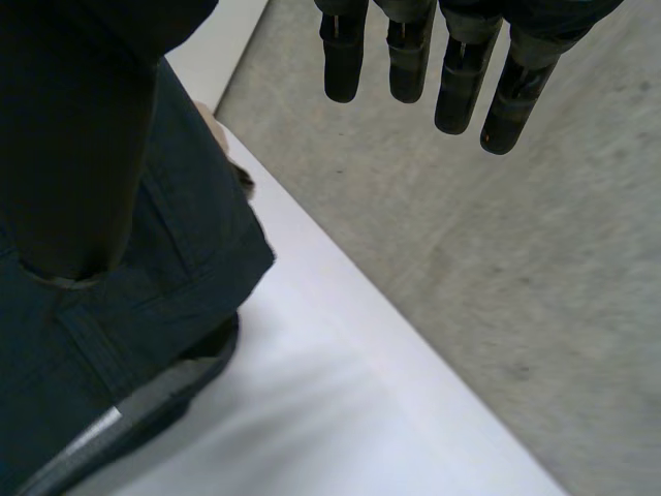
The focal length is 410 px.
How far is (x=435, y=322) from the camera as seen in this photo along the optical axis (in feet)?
2.02

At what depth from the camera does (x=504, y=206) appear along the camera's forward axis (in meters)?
0.56

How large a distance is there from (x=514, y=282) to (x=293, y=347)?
1.047 ft

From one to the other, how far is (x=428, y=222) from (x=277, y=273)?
0.25 metres

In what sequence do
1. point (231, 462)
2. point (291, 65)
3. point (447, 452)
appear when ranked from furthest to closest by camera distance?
point (291, 65) → point (447, 452) → point (231, 462)

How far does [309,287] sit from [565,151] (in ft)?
1.22

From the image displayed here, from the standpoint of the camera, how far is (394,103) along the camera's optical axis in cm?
65.7

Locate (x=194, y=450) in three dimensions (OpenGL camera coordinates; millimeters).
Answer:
(-93, -144, -283)

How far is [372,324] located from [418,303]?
107 millimetres

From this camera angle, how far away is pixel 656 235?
45.9cm

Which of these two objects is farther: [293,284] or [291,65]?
[291,65]

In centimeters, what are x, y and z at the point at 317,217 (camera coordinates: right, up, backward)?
(-1.7, 5.0, -74.9)

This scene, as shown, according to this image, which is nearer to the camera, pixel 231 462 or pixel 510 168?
pixel 231 462

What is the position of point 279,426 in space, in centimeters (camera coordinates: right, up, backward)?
(-4.0, -15.2, -33.9)

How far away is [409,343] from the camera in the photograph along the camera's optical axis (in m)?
0.58

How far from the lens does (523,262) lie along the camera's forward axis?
1.783ft

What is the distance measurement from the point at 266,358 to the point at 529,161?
1.376 ft

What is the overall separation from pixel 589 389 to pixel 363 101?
53.2 cm

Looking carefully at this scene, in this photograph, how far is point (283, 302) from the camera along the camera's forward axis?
48.4 cm

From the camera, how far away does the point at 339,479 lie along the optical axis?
1.085ft

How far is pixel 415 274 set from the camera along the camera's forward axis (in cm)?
63.6

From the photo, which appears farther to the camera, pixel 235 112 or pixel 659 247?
pixel 235 112

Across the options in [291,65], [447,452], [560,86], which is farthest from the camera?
[291,65]
